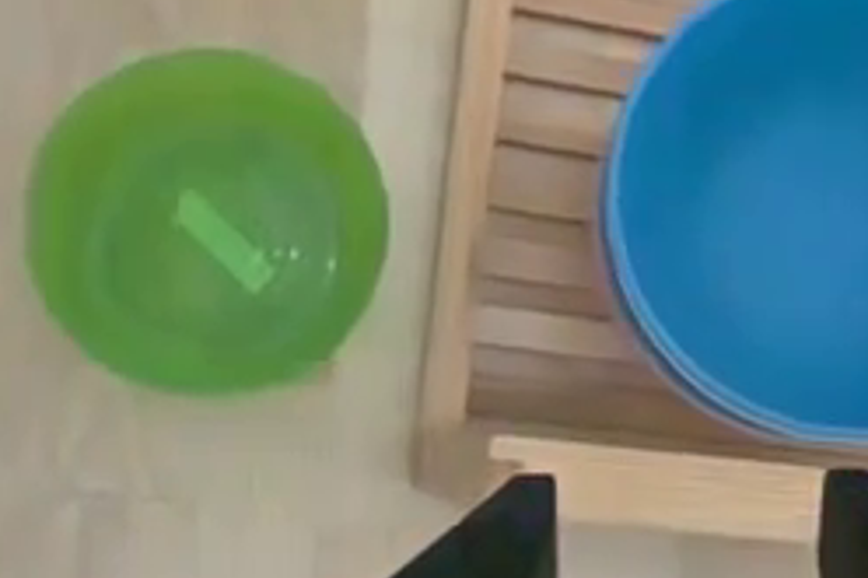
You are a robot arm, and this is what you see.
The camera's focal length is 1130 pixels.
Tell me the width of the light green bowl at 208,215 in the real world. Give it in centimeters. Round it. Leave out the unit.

12

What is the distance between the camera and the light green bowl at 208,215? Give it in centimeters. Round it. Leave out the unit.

42

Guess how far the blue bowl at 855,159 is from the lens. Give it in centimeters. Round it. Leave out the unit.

40

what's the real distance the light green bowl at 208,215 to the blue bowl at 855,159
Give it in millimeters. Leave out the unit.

238

